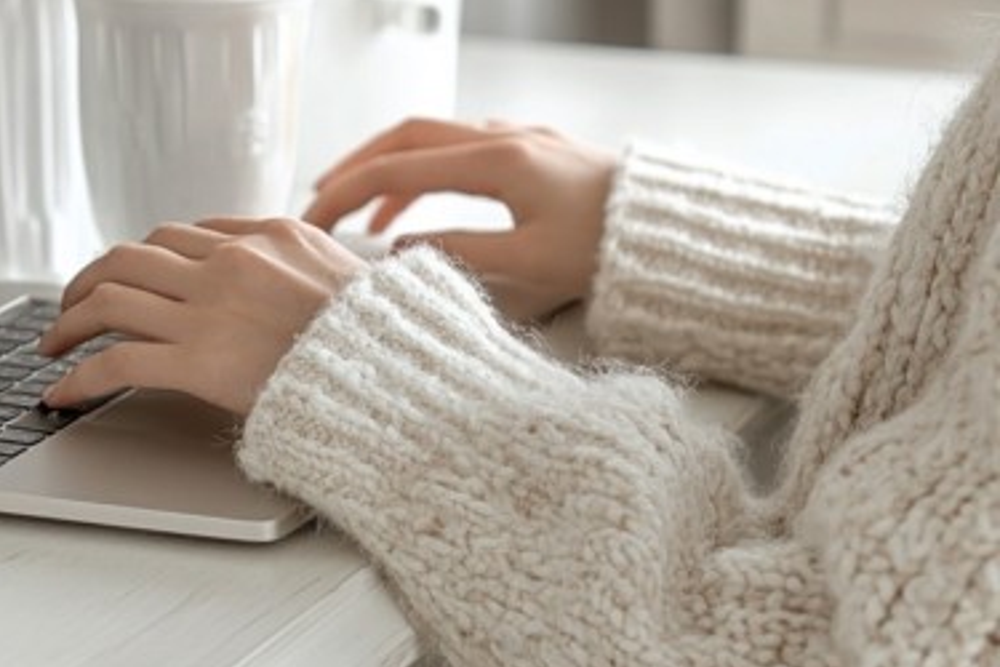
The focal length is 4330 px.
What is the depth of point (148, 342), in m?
1.54
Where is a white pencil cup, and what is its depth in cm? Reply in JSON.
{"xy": [190, 100], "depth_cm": 175.0}
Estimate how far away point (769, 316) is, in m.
1.69
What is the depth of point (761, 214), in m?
1.73
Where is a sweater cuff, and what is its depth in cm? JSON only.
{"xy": [393, 393], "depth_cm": 148.4}
